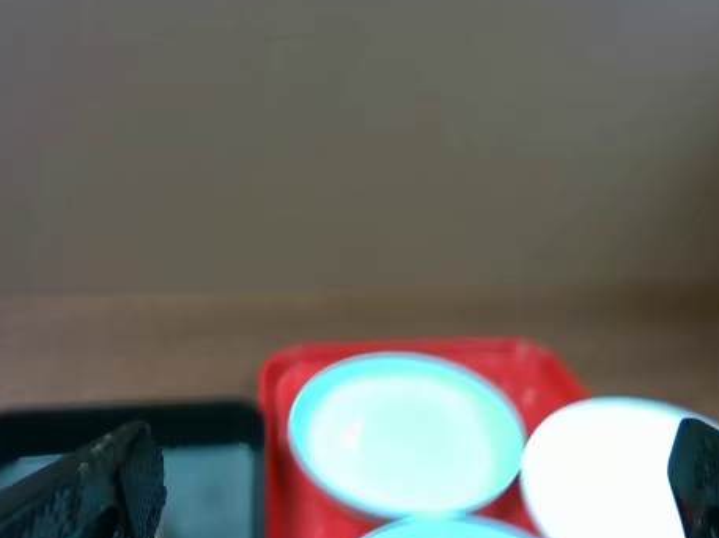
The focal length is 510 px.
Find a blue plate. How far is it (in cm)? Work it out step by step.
Location: (406, 430)
Endpoints: (290, 435), (524, 435)
Size in pixels = 524 - 290 = 234 px
Physical size ≈ 18.5 cm
Depth = focal length · physical size / size in pixels = 510 · 18.5 / 234 = 40.3 cm
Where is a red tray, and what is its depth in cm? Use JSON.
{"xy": [309, 524], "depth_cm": 33.0}
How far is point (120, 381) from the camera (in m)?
0.439
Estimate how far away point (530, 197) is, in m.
0.703
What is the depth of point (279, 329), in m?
0.552
